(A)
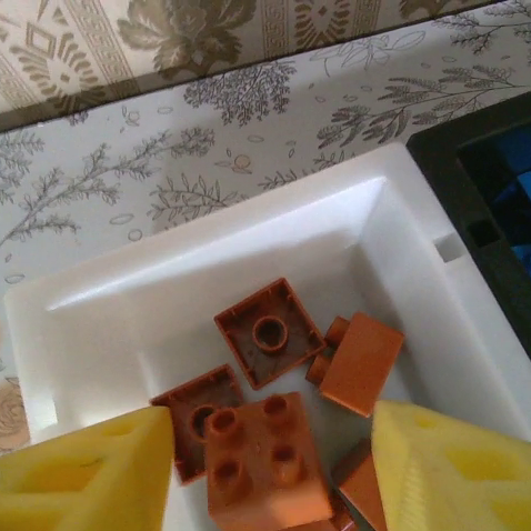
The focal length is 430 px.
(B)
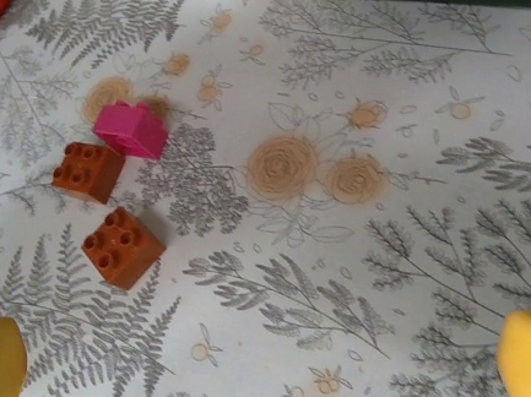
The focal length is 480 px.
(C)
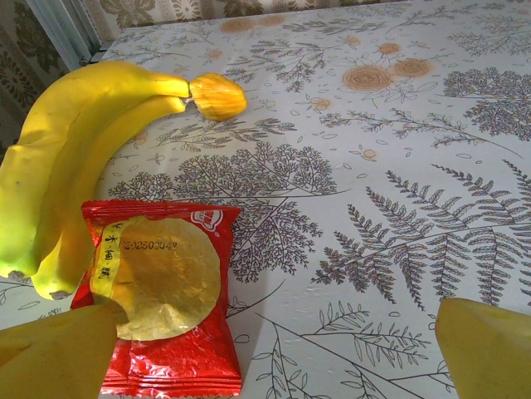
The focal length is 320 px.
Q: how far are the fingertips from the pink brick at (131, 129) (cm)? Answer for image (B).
~20.2 cm.
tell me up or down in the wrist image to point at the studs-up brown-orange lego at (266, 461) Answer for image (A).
Down.
